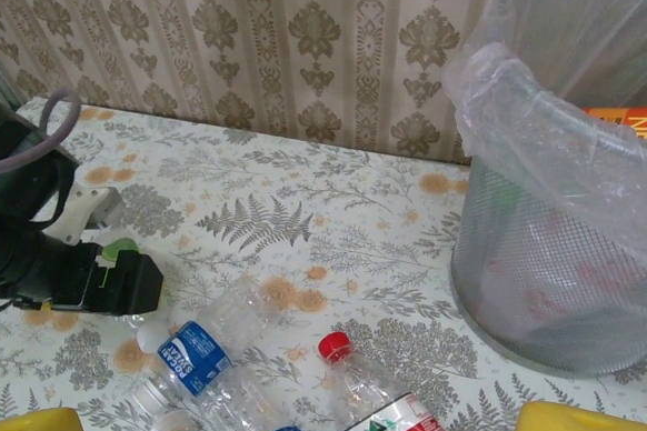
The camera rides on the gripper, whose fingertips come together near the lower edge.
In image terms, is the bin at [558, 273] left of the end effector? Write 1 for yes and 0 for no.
0

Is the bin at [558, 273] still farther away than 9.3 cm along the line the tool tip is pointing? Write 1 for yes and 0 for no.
1

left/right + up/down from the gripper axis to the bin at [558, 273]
right by 19.2 cm / down by 6.9 cm

